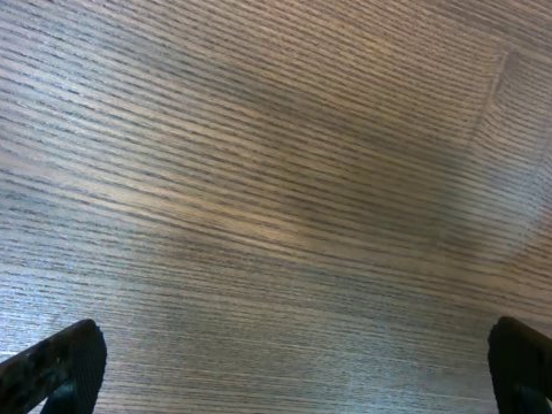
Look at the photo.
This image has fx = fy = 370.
Checking: how far is point column 467, row 320 from my camera right now? Round it.
Answer:
6 inches
Need the farther of point column 70, row 106 and point column 535, row 154 from the camera.
Answer:
point column 535, row 154
what is distance of point column 206, row 280 to the camera
Round it.
Answer:
5 inches
Please report the distance between the lens and point column 81, row 87. Round it.
Answer:
5 inches
Give me the direct distance from point column 408, row 130 to point column 70, row 106. Round it.
Answer:
5 inches
Any idea how far point column 215, row 349 is from point column 81, row 87? Round it.
Answer:
4 inches
